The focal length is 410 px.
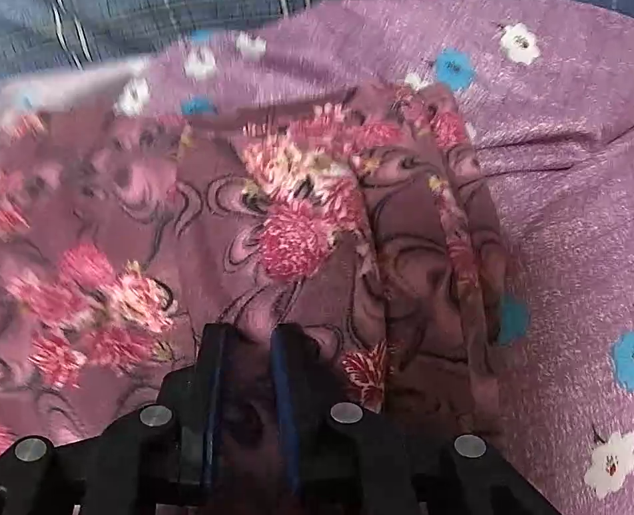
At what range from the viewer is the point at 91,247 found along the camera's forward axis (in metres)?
0.13

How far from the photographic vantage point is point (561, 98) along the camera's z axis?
16.1cm

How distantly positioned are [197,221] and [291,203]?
29 millimetres

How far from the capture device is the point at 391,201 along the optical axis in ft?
0.46

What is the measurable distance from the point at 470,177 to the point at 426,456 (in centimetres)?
10.8

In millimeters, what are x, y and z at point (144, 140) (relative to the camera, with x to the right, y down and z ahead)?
(-65, -45, 141)

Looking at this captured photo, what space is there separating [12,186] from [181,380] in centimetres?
13.5

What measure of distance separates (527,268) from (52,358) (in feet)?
0.56

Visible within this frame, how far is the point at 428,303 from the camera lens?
0.12m

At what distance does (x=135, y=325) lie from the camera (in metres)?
0.11

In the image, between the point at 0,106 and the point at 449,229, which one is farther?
the point at 0,106

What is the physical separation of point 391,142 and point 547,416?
120 mm

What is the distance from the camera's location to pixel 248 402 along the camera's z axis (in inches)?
3.82

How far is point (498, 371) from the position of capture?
0.428 ft

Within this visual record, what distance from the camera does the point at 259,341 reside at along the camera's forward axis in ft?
0.34

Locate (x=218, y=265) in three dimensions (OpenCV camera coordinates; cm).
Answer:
(-2.7, 0.2, 11.2)

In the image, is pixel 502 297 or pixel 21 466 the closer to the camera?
pixel 21 466

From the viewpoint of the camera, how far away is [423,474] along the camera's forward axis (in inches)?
2.72

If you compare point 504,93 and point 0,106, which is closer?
point 504,93

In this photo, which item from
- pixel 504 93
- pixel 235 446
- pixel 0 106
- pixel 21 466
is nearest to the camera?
pixel 21 466

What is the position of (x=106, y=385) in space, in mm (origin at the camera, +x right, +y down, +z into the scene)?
(-58, 37, 100)

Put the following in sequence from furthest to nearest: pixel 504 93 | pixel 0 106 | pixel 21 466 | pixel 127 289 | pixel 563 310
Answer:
pixel 0 106, pixel 504 93, pixel 563 310, pixel 127 289, pixel 21 466

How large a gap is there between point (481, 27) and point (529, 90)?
0.04 meters
